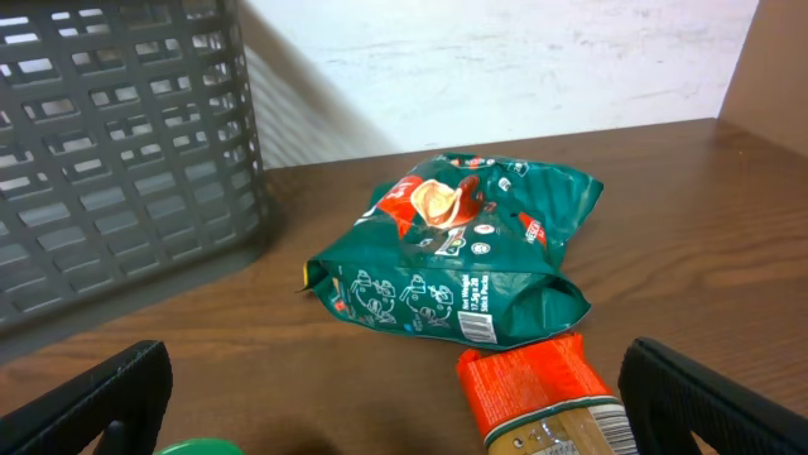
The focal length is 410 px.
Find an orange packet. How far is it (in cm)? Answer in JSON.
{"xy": [548, 411], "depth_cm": 22.9}
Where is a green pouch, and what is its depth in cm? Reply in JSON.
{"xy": [438, 271], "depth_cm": 27.6}
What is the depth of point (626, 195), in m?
0.471
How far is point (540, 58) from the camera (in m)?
0.566
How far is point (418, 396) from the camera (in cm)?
27.9
